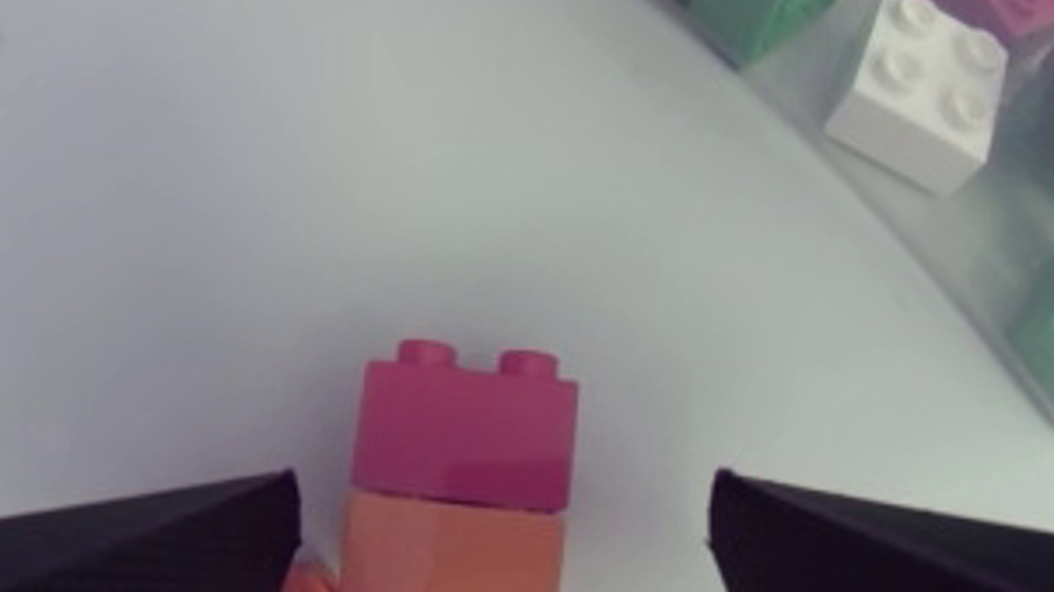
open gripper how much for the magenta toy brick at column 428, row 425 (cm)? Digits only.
1.8
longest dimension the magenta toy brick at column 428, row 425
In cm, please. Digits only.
3.1
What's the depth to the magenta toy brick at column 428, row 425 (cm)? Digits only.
11.4
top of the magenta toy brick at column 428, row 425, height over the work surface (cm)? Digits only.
3.2
